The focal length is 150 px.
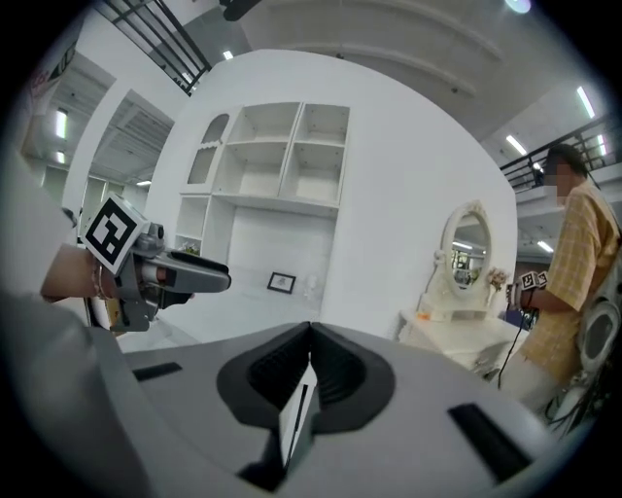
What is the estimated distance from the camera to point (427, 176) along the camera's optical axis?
809 millimetres

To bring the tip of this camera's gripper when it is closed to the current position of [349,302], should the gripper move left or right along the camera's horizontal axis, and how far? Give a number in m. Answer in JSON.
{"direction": "right", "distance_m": 0.238}

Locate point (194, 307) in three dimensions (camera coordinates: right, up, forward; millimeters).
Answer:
(-473, -235, 472)

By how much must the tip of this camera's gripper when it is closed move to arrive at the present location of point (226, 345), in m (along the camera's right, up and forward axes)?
(-0.040, 0.001, -0.042)

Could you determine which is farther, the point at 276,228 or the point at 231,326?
the point at 276,228

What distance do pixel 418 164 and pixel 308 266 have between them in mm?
1046

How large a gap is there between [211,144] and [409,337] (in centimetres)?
166.8

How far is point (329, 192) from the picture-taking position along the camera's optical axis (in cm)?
87.2

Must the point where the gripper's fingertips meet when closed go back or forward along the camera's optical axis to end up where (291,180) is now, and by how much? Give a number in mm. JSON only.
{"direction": "forward", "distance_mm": 632}

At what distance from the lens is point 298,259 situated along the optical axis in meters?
0.895

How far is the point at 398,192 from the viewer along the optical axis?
32.65 inches

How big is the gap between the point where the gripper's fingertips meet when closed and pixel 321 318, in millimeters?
588

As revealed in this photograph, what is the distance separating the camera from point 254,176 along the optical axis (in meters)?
0.912

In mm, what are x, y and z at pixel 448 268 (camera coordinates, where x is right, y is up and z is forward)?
(895, -128, 753)

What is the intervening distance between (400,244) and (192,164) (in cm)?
141.1

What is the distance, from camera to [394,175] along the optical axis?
0.830 metres

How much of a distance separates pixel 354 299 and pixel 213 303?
767 mm

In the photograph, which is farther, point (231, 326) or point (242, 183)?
point (242, 183)

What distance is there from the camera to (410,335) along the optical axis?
692 mm

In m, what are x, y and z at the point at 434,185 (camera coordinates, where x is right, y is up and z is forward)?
(0.865, 0.455, 0.806)

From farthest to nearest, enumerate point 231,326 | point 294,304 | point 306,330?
1. point 294,304
2. point 231,326
3. point 306,330

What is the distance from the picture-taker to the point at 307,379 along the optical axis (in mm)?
293

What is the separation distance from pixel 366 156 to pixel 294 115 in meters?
0.544

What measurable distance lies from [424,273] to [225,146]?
4.829ft

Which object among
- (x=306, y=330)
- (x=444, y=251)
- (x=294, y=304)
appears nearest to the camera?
(x=306, y=330)

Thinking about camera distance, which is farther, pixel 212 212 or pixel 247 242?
pixel 247 242

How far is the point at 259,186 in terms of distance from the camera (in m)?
0.909
